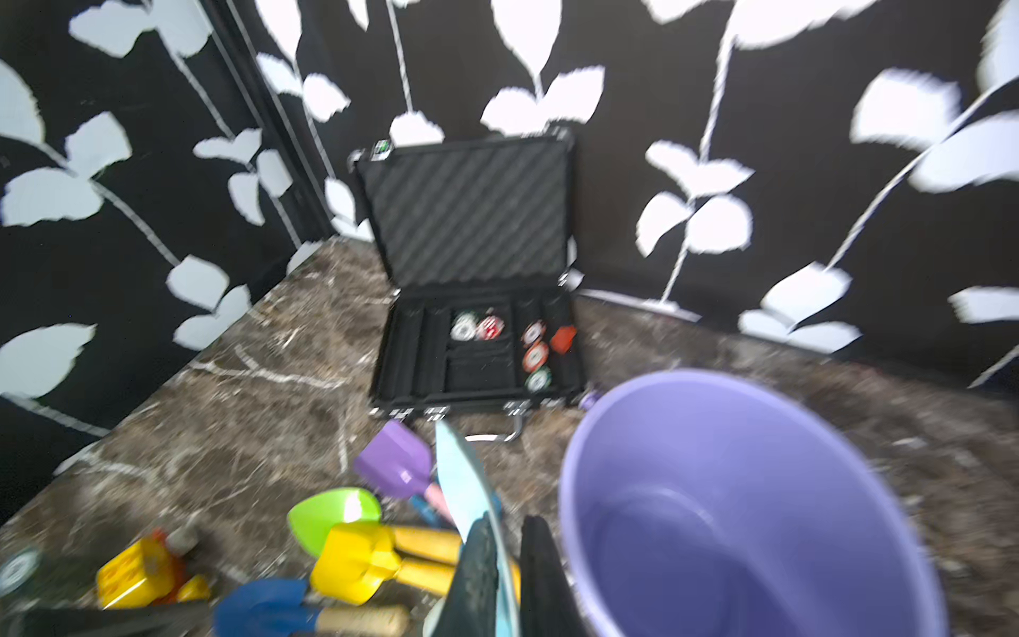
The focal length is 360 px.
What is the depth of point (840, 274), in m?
0.457
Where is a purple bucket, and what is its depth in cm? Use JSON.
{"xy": [737, 529], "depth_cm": 34.8}
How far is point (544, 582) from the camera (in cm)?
6.9
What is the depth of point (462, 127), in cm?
53.4
